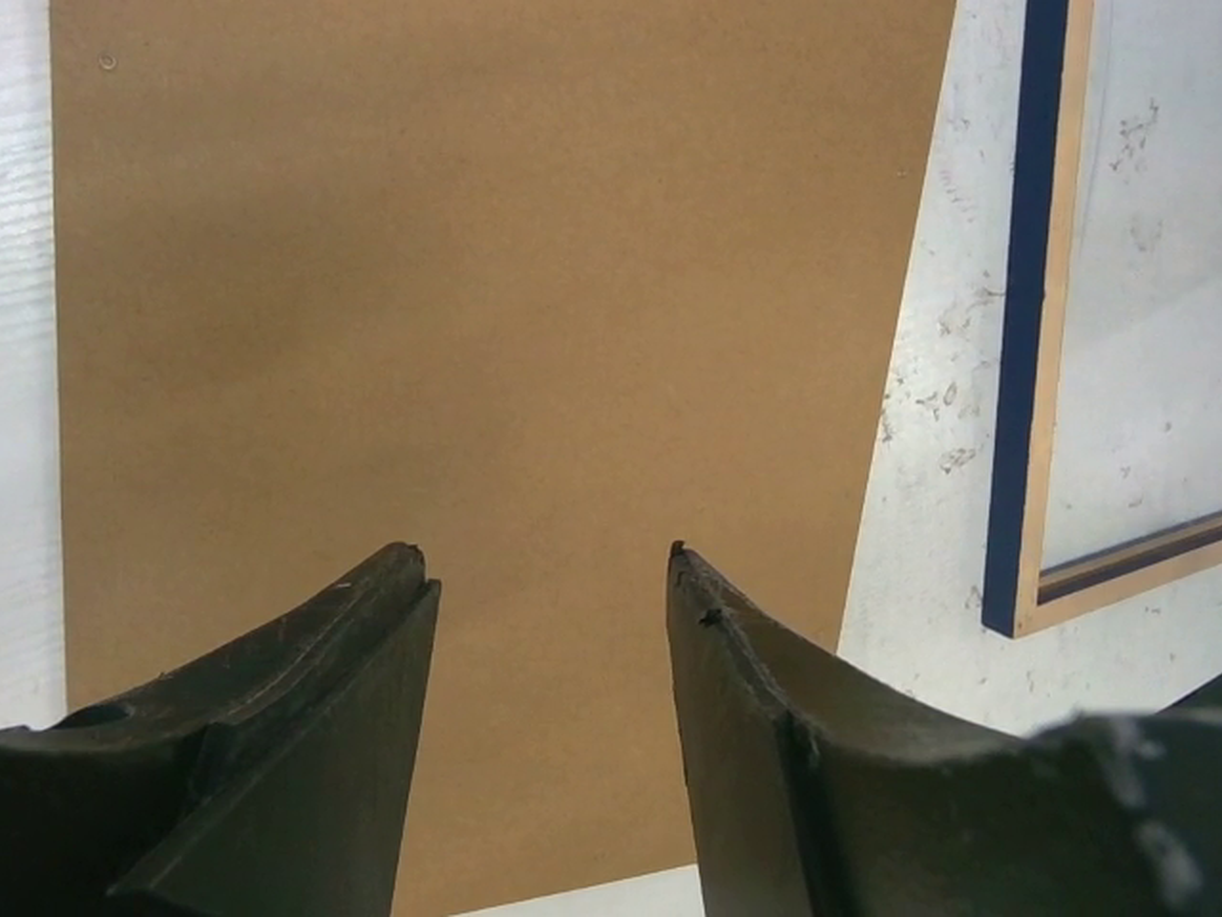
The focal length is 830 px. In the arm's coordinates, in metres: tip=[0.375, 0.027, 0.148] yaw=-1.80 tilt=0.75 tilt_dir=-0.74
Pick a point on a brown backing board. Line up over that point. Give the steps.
Brown backing board: pixel (484, 239)
Going straight down, the gripper lands at: (387, 426)
Offset right in the picture ≈ 0.034 m
Offset up in the picture ≈ 0.060 m
Picture right, in the arm's axes = (cos(yaw), sin(yaw)) = (cos(-1.80), sin(-1.80)) = (-0.227, -0.974)
Picture up, in the arm's axes = (-sin(yaw), cos(yaw)) = (0.974, -0.227)
Move = offset right × picture right + offset up × picture up = 0.034 × (-0.227, -0.974) + 0.060 × (0.974, -0.227) = (0.051, -0.047) m
New position = tip + move = (0.375, 0.027) + (0.051, -0.047) = (0.426, -0.020) m
Distance to move = √(0.051² + (-0.047)²) = 0.069 m
Already lined up (within 0.02 m)? 0.069 ≥ 0.02, so no
